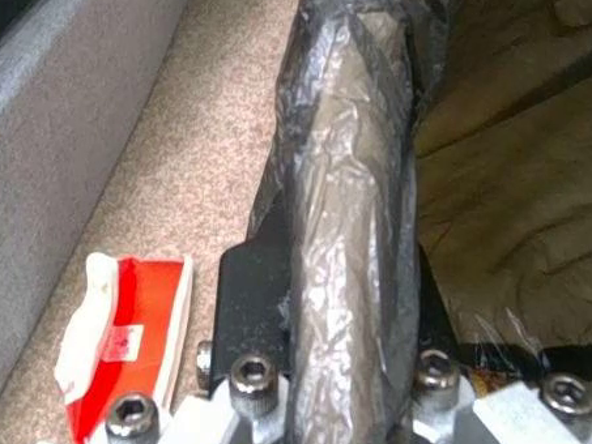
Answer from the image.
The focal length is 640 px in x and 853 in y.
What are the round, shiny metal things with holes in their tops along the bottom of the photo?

They are the heads of socket-head bolts.

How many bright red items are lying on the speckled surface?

There is one.

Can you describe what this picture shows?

A gripper with a long part wrapped in shiny plastic is seen over a speckled beige surface, with a red and white item on the left and brown material on the right.

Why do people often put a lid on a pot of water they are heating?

The lid keeps heat in, so the water boils sooner.

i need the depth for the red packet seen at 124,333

From where the picture was taken, the red packet seen at 124,333 is about 0.561 m away.

